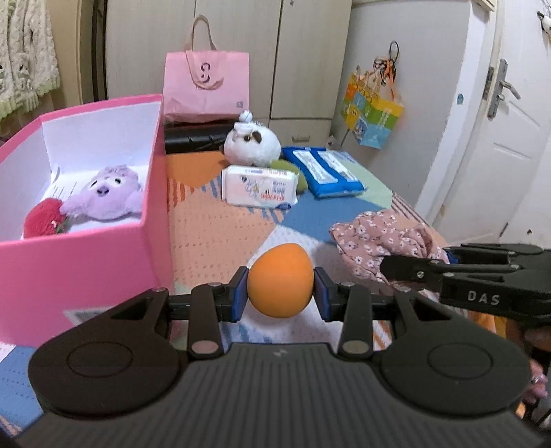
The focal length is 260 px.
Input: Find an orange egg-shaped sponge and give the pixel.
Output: 280,280
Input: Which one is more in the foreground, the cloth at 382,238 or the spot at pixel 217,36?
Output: the cloth at 382,238
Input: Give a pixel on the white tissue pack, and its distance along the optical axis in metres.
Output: 260,186, 0.291 m
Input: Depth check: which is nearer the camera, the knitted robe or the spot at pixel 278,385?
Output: not found
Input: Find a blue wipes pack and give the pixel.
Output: 325,171
